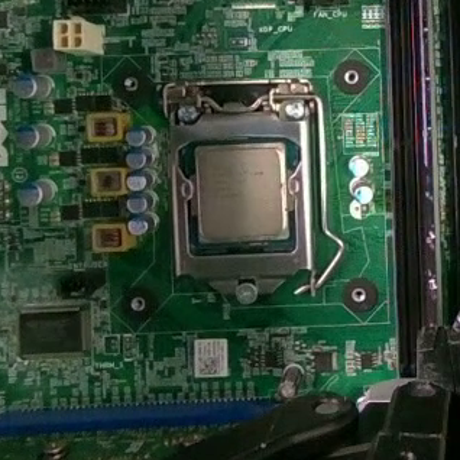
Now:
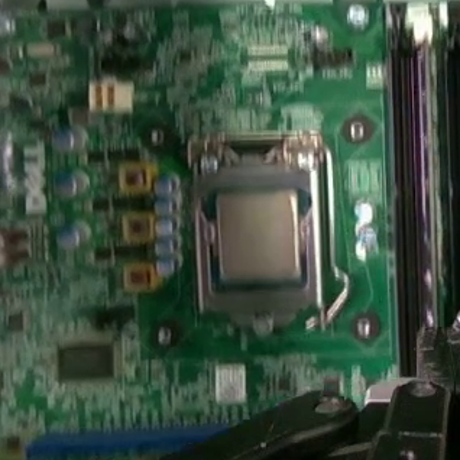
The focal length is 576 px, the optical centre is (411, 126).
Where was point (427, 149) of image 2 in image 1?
[429, 96]
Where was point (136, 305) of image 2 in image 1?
[107, 270]
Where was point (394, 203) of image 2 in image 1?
[392, 156]
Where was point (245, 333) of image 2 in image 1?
[227, 301]
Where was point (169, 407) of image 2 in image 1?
[143, 383]
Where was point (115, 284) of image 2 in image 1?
[83, 245]
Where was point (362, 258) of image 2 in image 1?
[357, 218]
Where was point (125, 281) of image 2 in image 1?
[94, 242]
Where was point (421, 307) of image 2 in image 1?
[423, 272]
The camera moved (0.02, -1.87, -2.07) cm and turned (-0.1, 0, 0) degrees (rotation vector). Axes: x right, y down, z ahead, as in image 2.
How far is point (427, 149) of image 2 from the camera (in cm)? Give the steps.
Same point in image 1: (429, 96)
Lens distortion: small
With the camera's turn undone = (429, 96) rotated by (0.1, 0, 0) degrees = (429, 95)
Parallax in y = 95 - 149 = -54 px
Pixels from centre = 95 - 126 = -31 px
Depth = (focal length * move down - pixels from centre * move ahead) / parallax = (576 * (-1.87) - (-31) * (-2.07)) / (-54) = (-1077.12 - 64.17) / (-54) = -1141.29 / (-54) = 21.1 cm
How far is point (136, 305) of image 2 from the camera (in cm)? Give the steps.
Same point in image 1: (107, 270)
Lens distortion: small
With the camera's turn undone = (107, 270) rotated by (0.1, 0, 0) degrees = (107, 269)
Parallax in y = 269 - 305 = -36 px
Pixels from centre = 269 - 126 = 143 px
Depth = (focal length * move down - pixels from centre * move ahead) / parallax = (576 * (-1.87) - 143 * (-2.07)) / (-36) = (-1077.12 - (-296.01)) / (-36) = -781.11 / (-36) = 21.7 cm
